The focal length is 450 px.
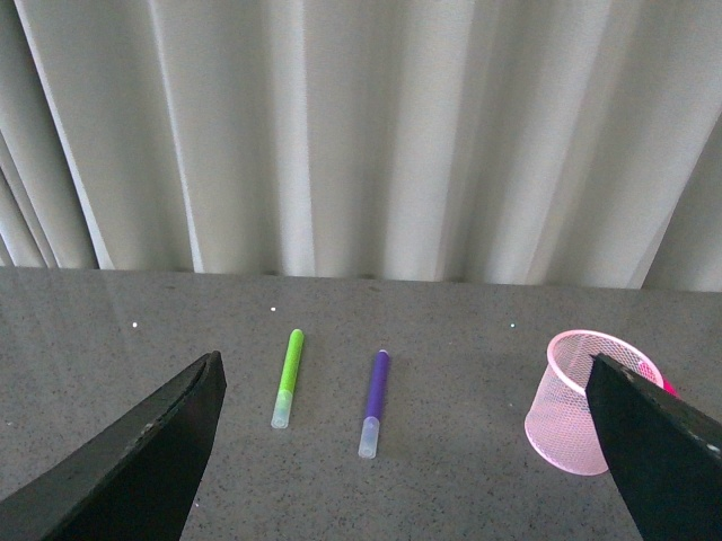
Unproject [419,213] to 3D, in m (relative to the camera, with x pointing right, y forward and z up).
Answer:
(0.078, 0.603, 0.085)

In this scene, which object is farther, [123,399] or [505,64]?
[505,64]

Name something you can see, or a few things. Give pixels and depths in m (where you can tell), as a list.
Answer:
- cup [561,419]
- purple pen [372,401]: 0.450 m

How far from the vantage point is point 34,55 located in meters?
0.479

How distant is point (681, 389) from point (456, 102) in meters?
0.411

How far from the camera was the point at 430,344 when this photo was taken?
1.776 ft

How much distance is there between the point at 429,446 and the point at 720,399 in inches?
13.24

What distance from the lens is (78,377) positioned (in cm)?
47.2

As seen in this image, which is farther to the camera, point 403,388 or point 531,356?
point 531,356

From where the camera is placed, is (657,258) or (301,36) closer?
(301,36)

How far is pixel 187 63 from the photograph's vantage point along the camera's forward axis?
49.7 cm

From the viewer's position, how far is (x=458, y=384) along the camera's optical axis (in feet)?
1.591

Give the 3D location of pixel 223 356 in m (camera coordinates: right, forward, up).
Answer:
(-0.154, 0.506, -0.090)

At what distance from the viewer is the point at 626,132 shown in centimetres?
56.2

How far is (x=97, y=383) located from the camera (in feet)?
1.524

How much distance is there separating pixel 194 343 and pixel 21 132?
329 millimetres

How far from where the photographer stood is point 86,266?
0.655 meters

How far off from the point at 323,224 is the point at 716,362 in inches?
20.31
